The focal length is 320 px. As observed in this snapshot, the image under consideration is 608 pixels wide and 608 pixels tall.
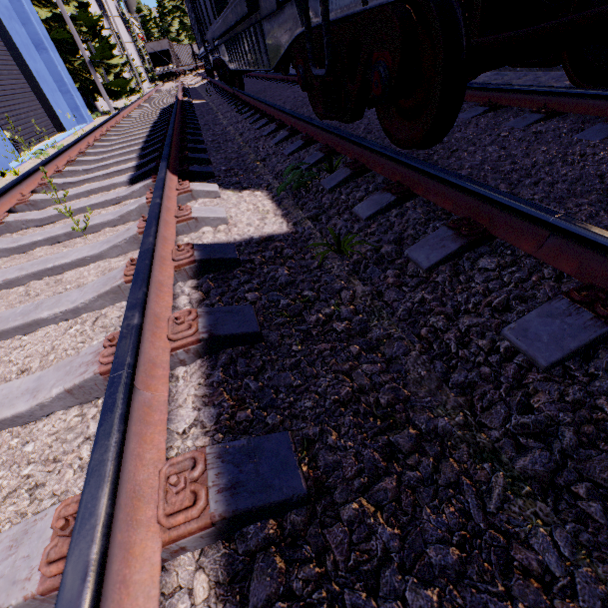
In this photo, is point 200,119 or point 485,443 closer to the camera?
point 485,443

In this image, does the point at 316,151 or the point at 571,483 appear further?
the point at 316,151

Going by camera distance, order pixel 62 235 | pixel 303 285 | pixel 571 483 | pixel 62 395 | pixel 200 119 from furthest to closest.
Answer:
pixel 200 119, pixel 62 235, pixel 303 285, pixel 62 395, pixel 571 483

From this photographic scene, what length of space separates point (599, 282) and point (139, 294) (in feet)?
6.48

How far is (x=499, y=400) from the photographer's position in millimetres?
1171

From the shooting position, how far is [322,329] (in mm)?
1627

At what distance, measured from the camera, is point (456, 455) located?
1.08 m

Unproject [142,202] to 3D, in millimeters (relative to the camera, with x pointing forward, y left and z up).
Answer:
(3173, 1588, 998)

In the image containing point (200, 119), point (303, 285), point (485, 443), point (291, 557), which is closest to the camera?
point (291, 557)

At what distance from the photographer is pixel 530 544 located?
86 cm

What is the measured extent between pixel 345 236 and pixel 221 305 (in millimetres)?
944

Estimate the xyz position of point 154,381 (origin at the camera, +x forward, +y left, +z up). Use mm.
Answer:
(1226, 574, -300)

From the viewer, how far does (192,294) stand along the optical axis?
1.96 meters

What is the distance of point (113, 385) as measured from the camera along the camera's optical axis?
3.42 feet

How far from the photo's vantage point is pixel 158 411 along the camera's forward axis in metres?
1.13

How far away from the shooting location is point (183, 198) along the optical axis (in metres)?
3.25

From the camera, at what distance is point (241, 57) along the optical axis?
6.85 meters

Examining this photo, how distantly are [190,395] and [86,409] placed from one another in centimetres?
50

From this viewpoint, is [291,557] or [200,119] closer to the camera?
[291,557]

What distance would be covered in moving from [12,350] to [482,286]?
262 centimetres

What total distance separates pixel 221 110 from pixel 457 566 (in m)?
11.4

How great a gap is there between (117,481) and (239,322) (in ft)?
2.74

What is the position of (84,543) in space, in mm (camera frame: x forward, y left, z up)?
(690, 478, -522)
